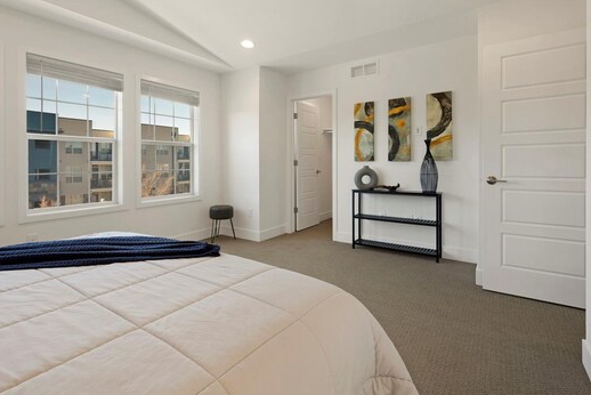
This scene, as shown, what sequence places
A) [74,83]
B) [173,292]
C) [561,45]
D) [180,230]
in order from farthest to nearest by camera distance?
1. [180,230]
2. [74,83]
3. [561,45]
4. [173,292]

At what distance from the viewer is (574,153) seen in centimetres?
254

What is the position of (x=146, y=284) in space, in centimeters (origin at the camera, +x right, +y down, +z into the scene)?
(-59, 34, 123)

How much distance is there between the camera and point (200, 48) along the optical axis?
400 cm

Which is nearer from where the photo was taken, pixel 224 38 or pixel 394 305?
pixel 394 305

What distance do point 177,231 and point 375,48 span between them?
348cm

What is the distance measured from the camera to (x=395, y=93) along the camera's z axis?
3.99 meters

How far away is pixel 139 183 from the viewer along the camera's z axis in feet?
12.6

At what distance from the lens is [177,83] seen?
4167 mm

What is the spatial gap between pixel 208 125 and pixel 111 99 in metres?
1.37

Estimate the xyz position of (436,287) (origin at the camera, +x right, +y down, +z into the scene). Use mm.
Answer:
(1249, 794, 2941)

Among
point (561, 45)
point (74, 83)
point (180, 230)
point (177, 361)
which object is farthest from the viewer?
point (180, 230)

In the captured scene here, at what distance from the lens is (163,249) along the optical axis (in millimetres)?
1660

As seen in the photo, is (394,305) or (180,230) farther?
(180,230)

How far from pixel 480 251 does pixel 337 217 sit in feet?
6.34

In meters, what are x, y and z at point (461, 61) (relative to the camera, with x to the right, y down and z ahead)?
(1.82, -1.51, 3.56)

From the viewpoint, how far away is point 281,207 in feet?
16.4

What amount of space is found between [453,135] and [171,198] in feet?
11.8

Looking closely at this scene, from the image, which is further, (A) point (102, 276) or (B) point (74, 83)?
(B) point (74, 83)

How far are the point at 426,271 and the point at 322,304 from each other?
2.59m

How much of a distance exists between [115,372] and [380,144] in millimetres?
3926

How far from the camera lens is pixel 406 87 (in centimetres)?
391

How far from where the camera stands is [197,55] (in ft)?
13.0
